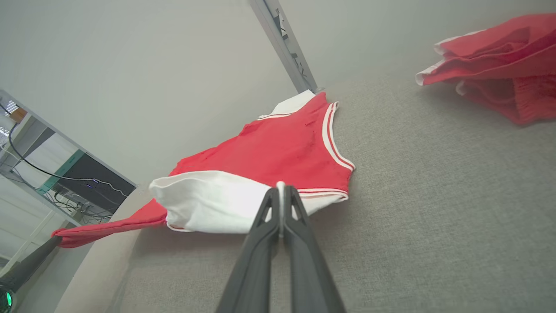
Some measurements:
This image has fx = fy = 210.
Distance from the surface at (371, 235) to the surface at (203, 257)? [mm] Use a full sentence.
The surface at (371, 235) lies at a distance from the surface at (203, 257) of about 213 mm.

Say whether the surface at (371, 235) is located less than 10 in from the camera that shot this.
Yes.

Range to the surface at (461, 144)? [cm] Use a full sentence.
In camera coordinates, the surface at (461, 144) has a depth of 20.0 cm.

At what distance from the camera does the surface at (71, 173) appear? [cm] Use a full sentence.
Relative to the camera, the surface at (71, 173) sits at a depth of 160.8 cm.

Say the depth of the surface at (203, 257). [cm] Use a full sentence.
The depth of the surface at (203, 257) is 28.6 cm.

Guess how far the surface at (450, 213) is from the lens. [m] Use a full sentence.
The surface at (450, 213) has a depth from the camera of 0.171 m.

